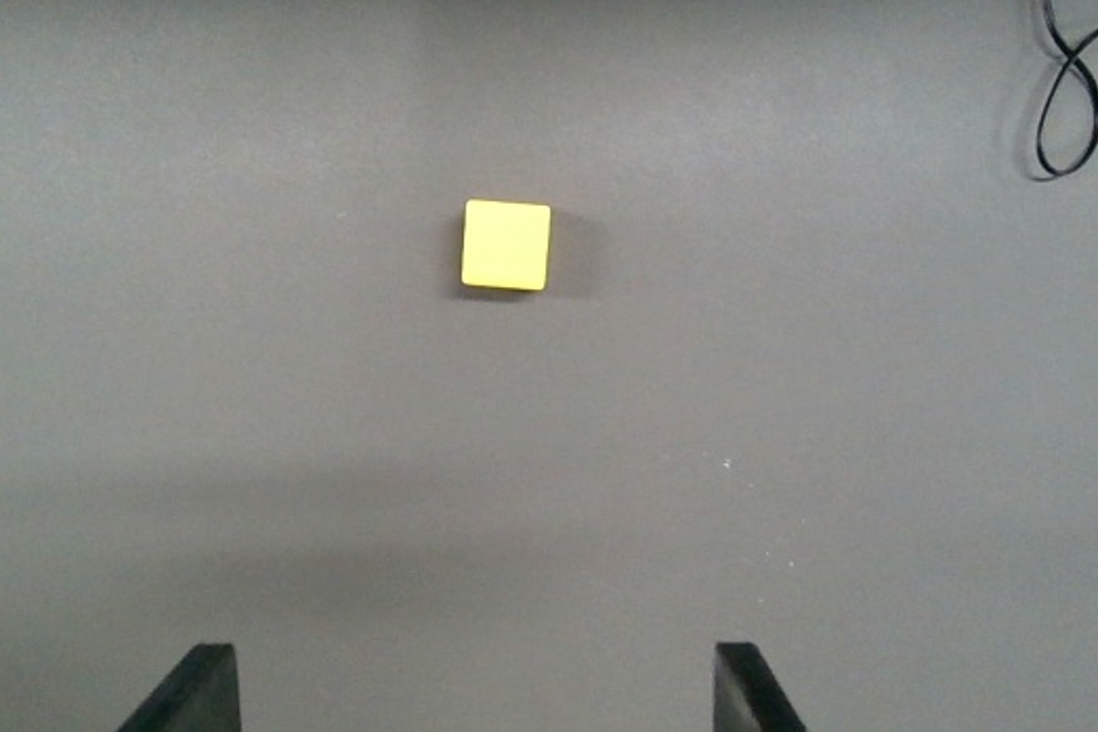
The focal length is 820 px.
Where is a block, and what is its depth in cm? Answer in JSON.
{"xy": [504, 250], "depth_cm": 48.9}
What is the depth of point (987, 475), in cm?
55.2
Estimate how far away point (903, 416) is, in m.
0.546
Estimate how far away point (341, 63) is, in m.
0.519
